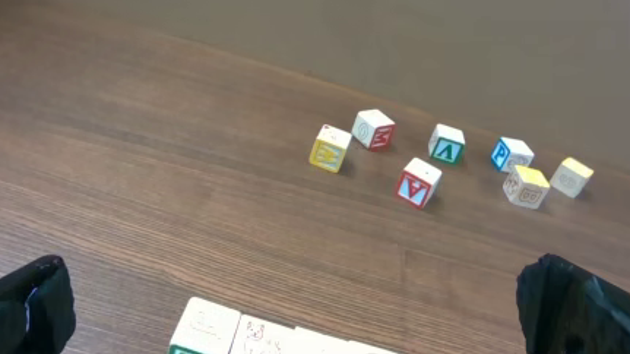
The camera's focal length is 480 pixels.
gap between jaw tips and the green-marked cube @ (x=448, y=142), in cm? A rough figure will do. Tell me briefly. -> Close to 45 cm.
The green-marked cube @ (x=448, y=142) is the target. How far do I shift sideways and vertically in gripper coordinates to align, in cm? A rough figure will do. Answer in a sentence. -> Move the gripper 15 cm right and 18 cm down.
